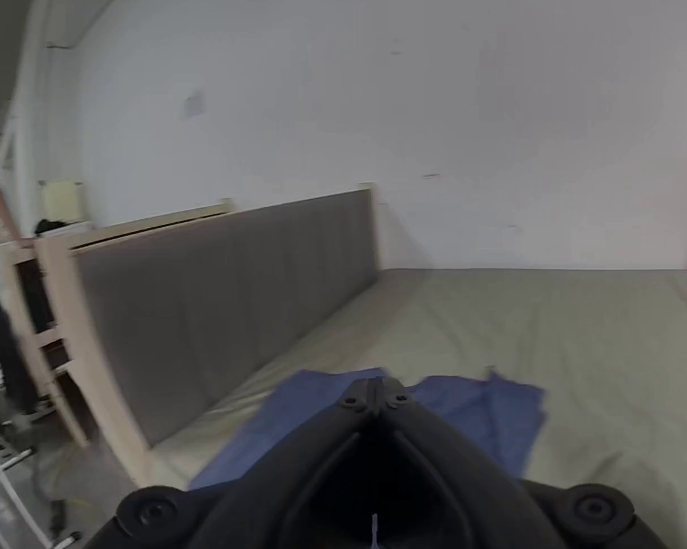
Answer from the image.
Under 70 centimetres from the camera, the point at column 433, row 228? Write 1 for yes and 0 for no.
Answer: 0
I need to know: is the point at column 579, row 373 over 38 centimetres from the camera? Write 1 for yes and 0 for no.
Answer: 1
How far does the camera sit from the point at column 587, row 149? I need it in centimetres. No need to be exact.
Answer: I'd say 90 centimetres.
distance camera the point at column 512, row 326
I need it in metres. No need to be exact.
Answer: Approximately 0.75 metres.
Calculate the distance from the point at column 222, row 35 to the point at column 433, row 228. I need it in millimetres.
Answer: 1764 millimetres or so.
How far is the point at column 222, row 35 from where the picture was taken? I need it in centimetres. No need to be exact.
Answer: The point at column 222, row 35 sits about 155 centimetres away.
